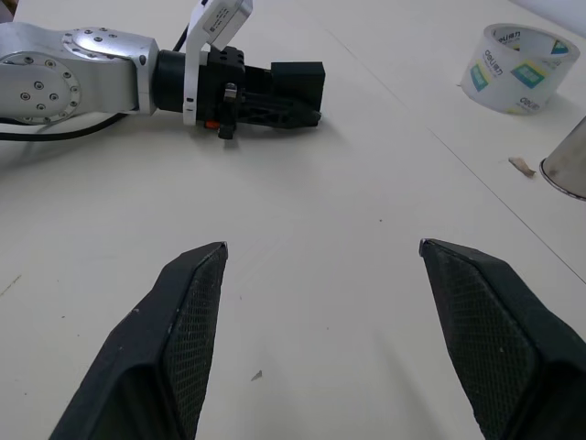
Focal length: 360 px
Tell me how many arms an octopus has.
An octopus has eight arms.
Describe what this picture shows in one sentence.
A robot arm with a black gripper reaches over a pale tabletop that also holds a roll of tape and part of a metal cylinder, with two dark gripper fingers in the foreground.
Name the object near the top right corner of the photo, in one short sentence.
It is a roll of clear tape with a printed core.
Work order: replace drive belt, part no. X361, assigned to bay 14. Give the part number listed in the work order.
The part number is X361.
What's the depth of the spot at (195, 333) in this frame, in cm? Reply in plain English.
The distance from the camera to the spot at (195, 333) is 7.2 centimetres.
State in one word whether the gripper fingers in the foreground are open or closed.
Open
